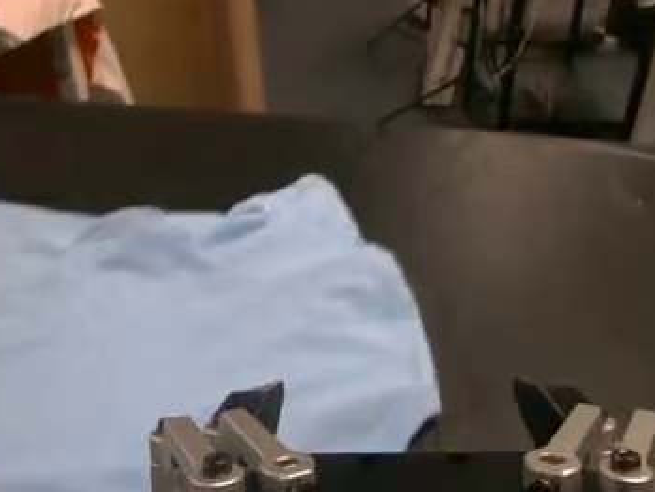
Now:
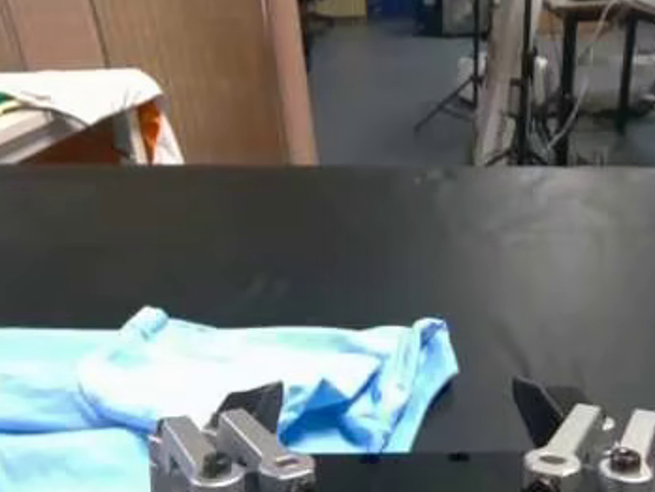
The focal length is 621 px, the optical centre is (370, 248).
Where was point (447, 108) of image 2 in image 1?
[400, 27]
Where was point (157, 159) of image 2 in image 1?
[96, 78]
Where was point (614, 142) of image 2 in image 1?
[560, 75]
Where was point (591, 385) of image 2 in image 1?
[479, 352]
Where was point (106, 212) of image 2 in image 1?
[48, 154]
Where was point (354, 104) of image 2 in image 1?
[305, 15]
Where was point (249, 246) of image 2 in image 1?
[189, 200]
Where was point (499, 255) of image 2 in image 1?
[418, 223]
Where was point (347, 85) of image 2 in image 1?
out of view
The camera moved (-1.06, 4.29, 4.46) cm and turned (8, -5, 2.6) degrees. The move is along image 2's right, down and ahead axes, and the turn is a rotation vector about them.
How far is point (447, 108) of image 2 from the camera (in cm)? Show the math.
Match in image 1: (400, 27)
Lens distortion: small
With the camera's turn undone = (400, 27) rotated by (-8, 5, -2.6) degrees = (445, 117)
Shift in y = 117 - 108 = 9 px, too small to triangulate
Estimated depth: about 373.9 cm
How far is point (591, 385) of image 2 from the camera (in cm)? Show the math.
Match in image 1: (479, 352)
Lens distortion: small
With the camera's turn undone = (479, 352) rotated by (-8, 5, -2.6) degrees = (548, 440)
Shift in y = 440 - 385 = 55 px
Pixels from centre = 440 - 248 = 192 px
Depth = (focal length * move down - pixels from centre * move ahead) / shift = (621 * 4.29 - 192 * 4.46) / 55 = (2664.09 - 856.32) / 55 = 1807.77 / 55 = 32.9 cm
